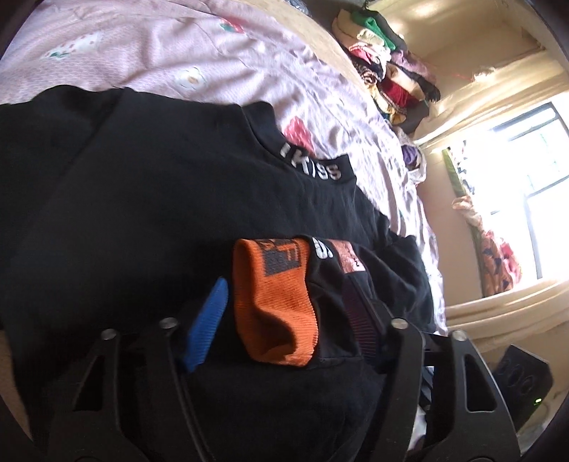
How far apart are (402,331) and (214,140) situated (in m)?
0.159

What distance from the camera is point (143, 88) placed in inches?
4.80

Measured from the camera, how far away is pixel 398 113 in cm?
143.0

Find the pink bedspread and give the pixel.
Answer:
(177, 46)

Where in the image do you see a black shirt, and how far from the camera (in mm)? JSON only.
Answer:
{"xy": [142, 199], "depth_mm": 98}

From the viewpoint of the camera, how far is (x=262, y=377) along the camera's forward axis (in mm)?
116

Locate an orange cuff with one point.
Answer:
[274, 299]

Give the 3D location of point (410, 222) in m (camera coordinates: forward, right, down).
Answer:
(0.450, 0.292, -0.017)

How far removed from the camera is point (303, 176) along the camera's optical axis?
0.649 feet

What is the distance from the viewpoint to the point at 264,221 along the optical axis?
150mm

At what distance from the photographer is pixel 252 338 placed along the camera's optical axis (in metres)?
0.109

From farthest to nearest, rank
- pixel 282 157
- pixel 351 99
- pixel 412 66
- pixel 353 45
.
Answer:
pixel 412 66 > pixel 353 45 > pixel 351 99 > pixel 282 157

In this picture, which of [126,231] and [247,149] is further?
[247,149]

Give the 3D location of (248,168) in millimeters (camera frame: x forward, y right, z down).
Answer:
(155, -26, -45)

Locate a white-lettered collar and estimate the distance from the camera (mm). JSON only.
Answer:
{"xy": [309, 167], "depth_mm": 208}

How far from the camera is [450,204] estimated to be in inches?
53.90

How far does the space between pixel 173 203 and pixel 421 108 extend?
2.015 m

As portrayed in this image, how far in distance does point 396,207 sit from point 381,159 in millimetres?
127

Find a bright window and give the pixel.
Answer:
[527,178]

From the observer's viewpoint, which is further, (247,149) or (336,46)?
(336,46)

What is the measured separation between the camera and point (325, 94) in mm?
366

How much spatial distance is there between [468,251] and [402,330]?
1770 mm
